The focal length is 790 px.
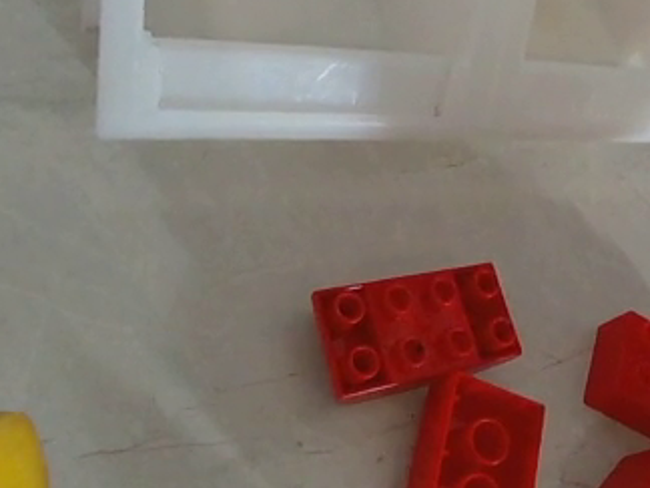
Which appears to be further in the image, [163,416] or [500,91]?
[500,91]

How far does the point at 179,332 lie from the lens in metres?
0.237

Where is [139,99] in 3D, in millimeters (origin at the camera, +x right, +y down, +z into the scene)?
(-50, -39, 218)

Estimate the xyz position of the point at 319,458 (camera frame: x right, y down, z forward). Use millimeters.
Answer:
(-1, 61, 236)

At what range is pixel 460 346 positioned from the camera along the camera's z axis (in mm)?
241

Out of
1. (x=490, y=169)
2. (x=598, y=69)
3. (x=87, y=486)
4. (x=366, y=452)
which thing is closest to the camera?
(x=87, y=486)

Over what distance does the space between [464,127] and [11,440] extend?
0.192m

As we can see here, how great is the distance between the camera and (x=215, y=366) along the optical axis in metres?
0.236

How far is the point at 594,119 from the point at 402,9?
0.272 feet

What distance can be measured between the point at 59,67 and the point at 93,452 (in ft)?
0.386

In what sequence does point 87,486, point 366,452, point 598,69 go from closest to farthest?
point 87,486 → point 366,452 → point 598,69

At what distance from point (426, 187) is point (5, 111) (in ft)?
0.454

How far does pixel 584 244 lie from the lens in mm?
298

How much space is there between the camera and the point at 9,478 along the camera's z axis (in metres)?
0.095

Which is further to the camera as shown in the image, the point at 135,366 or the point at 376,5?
the point at 376,5

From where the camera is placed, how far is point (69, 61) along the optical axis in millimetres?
257

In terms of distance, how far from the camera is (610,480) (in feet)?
0.845

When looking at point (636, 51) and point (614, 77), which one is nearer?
point (614, 77)

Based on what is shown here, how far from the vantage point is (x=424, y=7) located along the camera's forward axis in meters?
0.272

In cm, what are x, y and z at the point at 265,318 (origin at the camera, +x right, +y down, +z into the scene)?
(-1.7, 2.2, 24.6)

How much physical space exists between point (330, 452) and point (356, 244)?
67 millimetres

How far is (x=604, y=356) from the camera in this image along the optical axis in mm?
270

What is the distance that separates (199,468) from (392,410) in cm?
5.9
